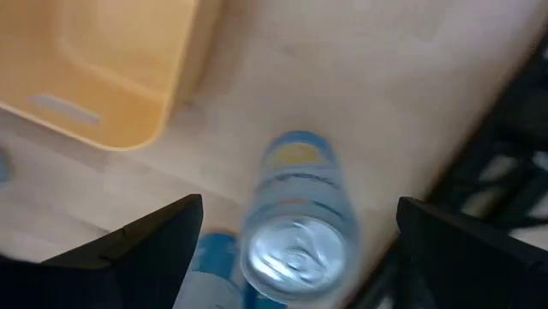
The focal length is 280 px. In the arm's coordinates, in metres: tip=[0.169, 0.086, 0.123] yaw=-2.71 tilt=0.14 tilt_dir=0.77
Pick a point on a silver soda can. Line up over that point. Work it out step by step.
Silver soda can: at (300, 240)
Going straight down, the gripper lands at: (308, 115)
Error right in the image ≈ -0.001 m
Error up in the image ≈ -0.025 m
Image right, in the arm's axes = (cos(yaw), sin(yaw)) = (cos(-2.71), sin(-2.71)) = (-0.908, -0.418)
Image up, in the arm's axes = (-sin(yaw), cos(yaw)) = (0.418, -0.908)
Move = error right · image right + error up · image up = -0.001 · (-0.908, -0.418) + (-0.025) · (0.418, -0.908) = (-0.010, 0.023) m
New position = tip + move = (0.169, 0.086) + (-0.010, 0.023) = (0.159, 0.109) m
Length of the move = √((-0.010)² + 0.023²) = 0.025 m
Lined up to begin with (within 0.02 m)? 0.025 ≥ 0.02, so no
